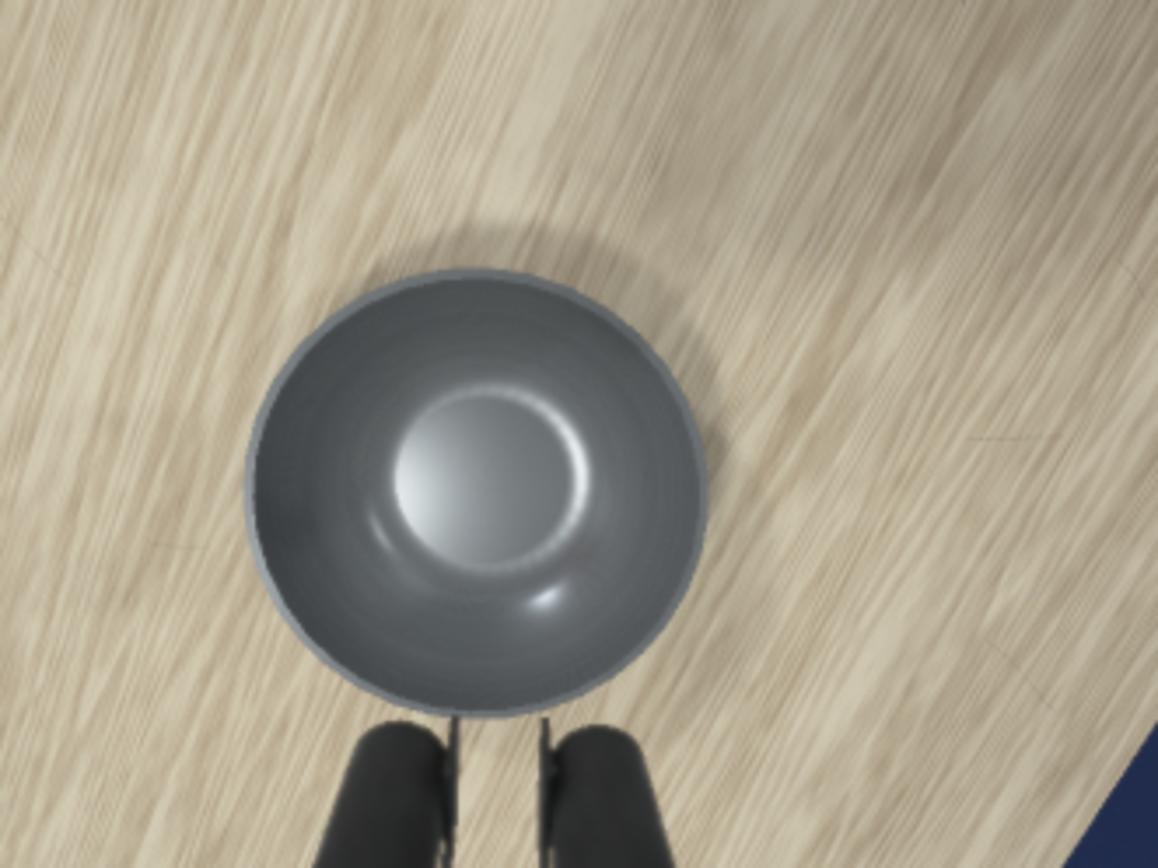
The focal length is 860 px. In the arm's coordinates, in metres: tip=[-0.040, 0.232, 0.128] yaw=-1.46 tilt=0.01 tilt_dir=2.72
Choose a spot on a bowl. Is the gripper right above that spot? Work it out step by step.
Bowl: pixel (477, 495)
Spot straight below the gripper: (510, 478)
Offset right in the image ≈ -0.011 m
Offset up in the image ≈ -0.006 m
Image right, in the arm's axes = (cos(yaw), sin(yaw)) = (cos(-1.46), sin(-1.46)) = (0.111, -0.994)
Image up, in the arm's axes = (-sin(yaw), cos(yaw)) = (0.994, 0.111)
Move = offset right * image right + offset up * image up = -0.011 * (0.111, -0.994) + (-0.006) * (0.994, 0.111) = (-0.007, 0.010) m
Target = tip + move = (-0.040, 0.232) + (-0.007, 0.010) = (-0.047, 0.242) m
Length of the move = sqrt((-0.007)^2 + 0.010^2) = 0.012 m
Lined up (within 0.02 m)? 0.012 < 0.02, so yes
